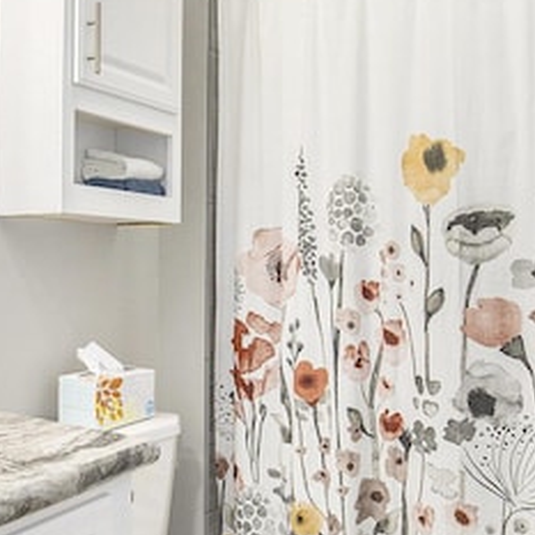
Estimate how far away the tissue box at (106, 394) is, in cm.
169.5
